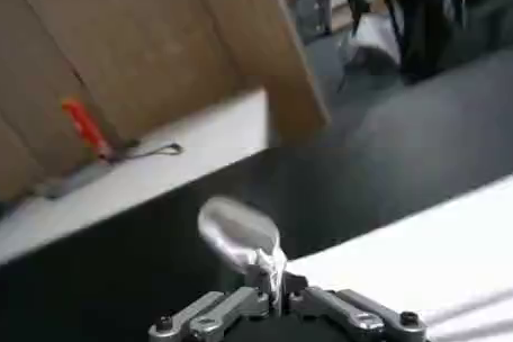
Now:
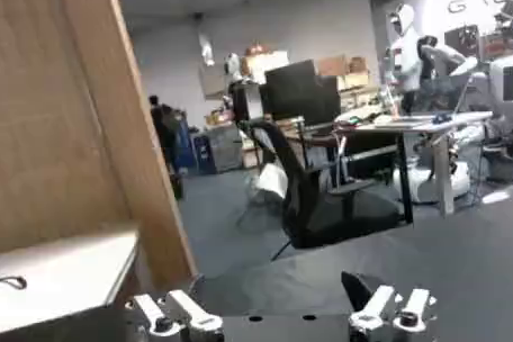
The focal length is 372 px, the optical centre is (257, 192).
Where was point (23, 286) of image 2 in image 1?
[178, 151]
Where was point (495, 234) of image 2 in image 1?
out of view
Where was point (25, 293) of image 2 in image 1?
[182, 156]
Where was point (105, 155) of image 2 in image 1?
[210, 21]
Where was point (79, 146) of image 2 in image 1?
[183, 16]
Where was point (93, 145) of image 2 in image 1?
[197, 12]
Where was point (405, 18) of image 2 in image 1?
out of view
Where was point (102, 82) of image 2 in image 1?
out of view
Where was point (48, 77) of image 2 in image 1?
out of view
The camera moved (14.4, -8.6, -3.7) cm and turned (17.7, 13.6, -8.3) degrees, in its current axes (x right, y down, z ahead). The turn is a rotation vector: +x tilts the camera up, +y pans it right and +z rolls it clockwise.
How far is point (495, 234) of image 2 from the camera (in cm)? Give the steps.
Match in image 1: out of view, so can't triangulate
Depth by eye ~ 56.9 cm
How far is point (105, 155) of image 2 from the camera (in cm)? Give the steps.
Match in image 1: (210, 21)
Lens distortion: small
Without the rotation = (210, 21) rotated by (-17.7, -13.6, 8.3) degrees = (141, 131)
Parallax in x = 141 - 105 = 36 px
Pixels from centre = 141 - 257 = -116 px
Depth = (focal length * move right - pixels from centre * move ahead) / parallax = (372 * 14.4 - (-116) * (-3.7)) / 36 = (5356.8 - 429.2) / 36 = 4927.6 / 36 = 136.9 cm
